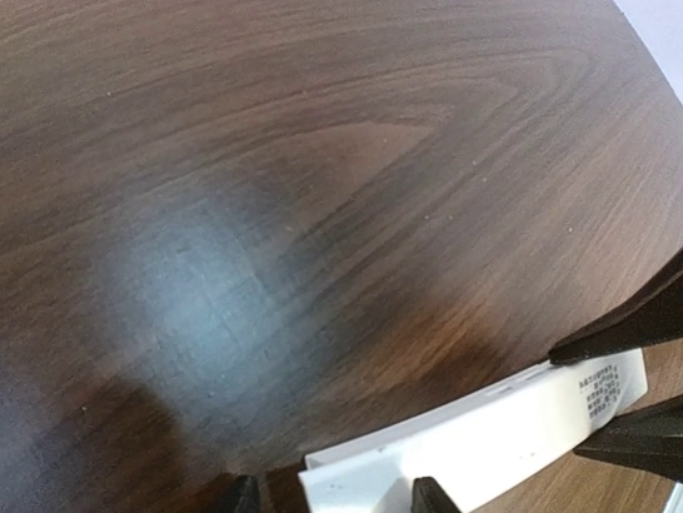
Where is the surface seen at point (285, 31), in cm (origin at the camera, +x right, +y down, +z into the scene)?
(-2.2, -9.0, 15.1)

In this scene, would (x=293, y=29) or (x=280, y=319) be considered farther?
(x=293, y=29)

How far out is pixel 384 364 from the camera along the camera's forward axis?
0.128 meters

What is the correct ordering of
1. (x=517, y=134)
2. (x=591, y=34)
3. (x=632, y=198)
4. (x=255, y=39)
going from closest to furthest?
(x=255, y=39) < (x=517, y=134) < (x=632, y=198) < (x=591, y=34)

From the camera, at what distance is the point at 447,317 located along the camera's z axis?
0.470 feet

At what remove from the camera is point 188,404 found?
0.334 feet

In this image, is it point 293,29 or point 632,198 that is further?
point 632,198

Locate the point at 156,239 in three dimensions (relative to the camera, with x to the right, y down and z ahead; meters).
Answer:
(-0.052, -0.005, 0.111)

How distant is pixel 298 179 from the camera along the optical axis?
134 millimetres

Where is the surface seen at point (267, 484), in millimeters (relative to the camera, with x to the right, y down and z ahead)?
(-20, 63, 104)

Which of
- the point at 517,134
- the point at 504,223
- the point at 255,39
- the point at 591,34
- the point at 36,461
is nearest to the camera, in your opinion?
the point at 36,461

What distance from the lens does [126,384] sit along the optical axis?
97 millimetres

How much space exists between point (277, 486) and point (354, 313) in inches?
2.24

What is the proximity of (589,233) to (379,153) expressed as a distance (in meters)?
0.129

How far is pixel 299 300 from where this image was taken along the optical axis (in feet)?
0.404

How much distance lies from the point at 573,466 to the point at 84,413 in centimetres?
19.0

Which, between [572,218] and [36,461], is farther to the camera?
[572,218]

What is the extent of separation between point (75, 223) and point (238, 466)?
81mm

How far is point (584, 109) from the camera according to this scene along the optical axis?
0.239 meters

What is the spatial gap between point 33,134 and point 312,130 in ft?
0.306

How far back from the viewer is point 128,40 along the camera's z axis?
123 mm

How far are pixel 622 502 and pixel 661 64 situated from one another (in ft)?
1.705

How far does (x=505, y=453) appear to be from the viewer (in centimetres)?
10.7
